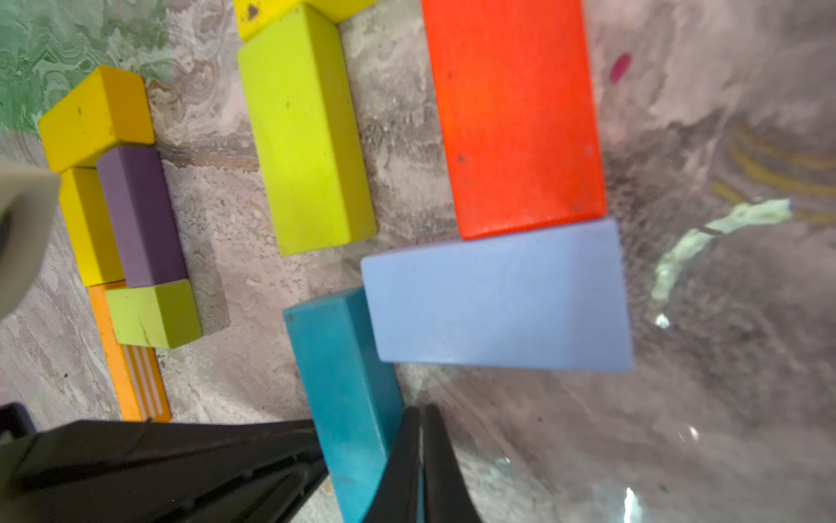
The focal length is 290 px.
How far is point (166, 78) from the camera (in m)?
0.132
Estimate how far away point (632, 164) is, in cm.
6.3
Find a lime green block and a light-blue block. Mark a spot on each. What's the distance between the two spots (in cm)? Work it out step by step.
Lime green block: pixel (291, 64), depth ≈ 8.1 cm
Light-blue block: pixel (512, 300), depth ≈ 6.4 cm
Offset across the image ≈ 8.0 cm
Depth offset = 8.1 - 6.4 = 1.7 cm
Straight-line distance = √(offset across the image² + depth offset²) = √(8.0² + 1.7²) = 8.2 cm
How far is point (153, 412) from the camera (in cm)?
18.0
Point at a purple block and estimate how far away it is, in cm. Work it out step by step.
Pixel: (132, 177)
Edges: (111, 222), (171, 207)
Size in the image = √((171 - 111)² + (222 - 207)²) = 62 px
Physical size ≈ 3.0 cm
Depth = focal length · physical size / size in the image = 290 · 3.0 / 62 = 14.0 cm
